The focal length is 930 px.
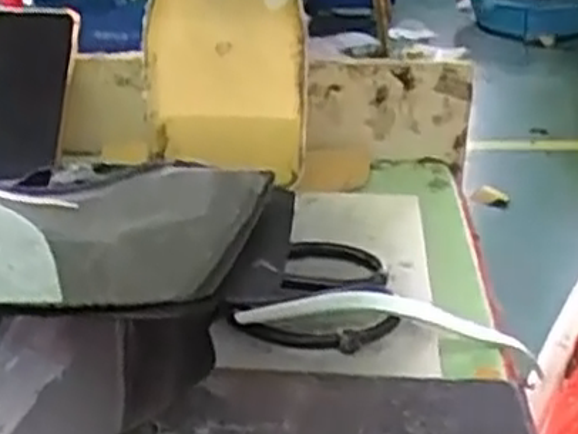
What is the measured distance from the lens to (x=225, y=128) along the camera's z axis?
62.6 cm

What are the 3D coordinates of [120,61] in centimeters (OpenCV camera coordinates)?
(-12.9, -11.8, 70.2)

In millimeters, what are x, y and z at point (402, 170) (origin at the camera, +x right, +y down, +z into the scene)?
(90, -37, 742)

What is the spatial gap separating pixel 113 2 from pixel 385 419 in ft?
6.130

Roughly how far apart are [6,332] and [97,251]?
50 mm

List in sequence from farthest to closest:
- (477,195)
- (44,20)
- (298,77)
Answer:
(477,195) → (44,20) → (298,77)

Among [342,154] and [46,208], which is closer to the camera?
[46,208]

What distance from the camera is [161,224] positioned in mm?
403

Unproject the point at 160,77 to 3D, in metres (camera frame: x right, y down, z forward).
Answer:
(-0.084, -0.091, 0.602)

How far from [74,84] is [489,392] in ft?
1.324

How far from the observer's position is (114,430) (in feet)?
1.378

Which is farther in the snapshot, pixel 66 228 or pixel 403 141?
pixel 403 141

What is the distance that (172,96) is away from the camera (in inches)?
23.98

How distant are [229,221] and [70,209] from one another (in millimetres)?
72

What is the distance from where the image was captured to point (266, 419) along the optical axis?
448 millimetres

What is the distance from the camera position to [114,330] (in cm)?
41.9

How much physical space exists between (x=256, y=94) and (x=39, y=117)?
0.185 m

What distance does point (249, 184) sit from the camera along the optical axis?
407 mm

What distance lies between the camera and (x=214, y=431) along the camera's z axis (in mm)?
438

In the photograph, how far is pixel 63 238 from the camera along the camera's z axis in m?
0.395

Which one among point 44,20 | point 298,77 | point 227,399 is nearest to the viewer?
point 227,399

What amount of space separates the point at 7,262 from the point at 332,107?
38.2cm

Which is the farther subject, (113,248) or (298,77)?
(298,77)
